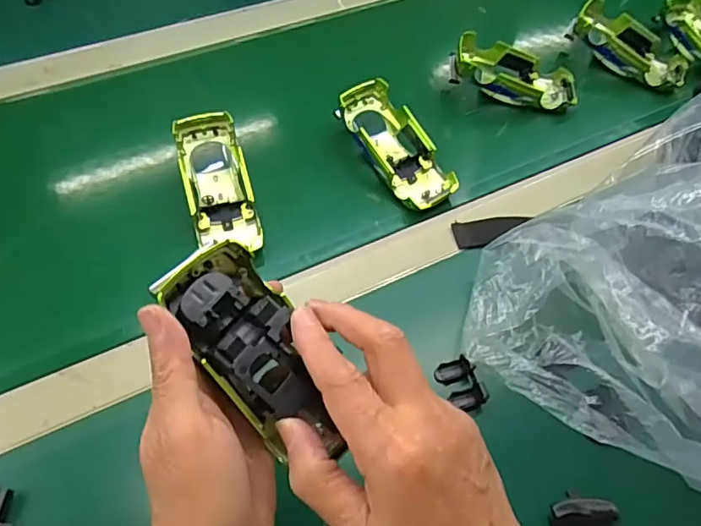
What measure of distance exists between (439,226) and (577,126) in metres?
0.23

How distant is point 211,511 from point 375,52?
0.52 meters

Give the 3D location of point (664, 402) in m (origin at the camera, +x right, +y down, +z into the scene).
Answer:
(0.217, 0.097, 0.382)

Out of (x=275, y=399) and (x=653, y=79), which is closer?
(x=275, y=399)

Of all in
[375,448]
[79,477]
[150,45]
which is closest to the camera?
[375,448]

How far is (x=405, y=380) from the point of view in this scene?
0.24m

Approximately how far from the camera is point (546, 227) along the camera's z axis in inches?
16.25

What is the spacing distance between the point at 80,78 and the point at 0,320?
0.860 ft

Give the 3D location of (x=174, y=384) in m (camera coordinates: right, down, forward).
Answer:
(-0.077, 0.053, 0.241)

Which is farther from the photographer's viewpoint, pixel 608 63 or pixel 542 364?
pixel 608 63

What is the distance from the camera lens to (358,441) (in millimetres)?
228

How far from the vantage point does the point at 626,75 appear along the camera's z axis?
0.62m

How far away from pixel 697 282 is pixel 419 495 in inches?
12.11

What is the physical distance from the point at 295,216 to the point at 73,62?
288 millimetres

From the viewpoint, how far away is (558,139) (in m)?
0.59

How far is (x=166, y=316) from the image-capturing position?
24.8cm

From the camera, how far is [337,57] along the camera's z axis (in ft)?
1.97

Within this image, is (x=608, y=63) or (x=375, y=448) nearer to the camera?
(x=375, y=448)

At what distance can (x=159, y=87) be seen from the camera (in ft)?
1.82

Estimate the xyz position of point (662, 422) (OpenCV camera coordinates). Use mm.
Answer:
(204, 104, 362)

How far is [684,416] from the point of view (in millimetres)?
374

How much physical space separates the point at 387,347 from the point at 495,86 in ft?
1.33

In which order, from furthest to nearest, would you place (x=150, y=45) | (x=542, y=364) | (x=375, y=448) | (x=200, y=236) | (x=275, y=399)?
(x=150, y=45) → (x=200, y=236) → (x=542, y=364) → (x=275, y=399) → (x=375, y=448)
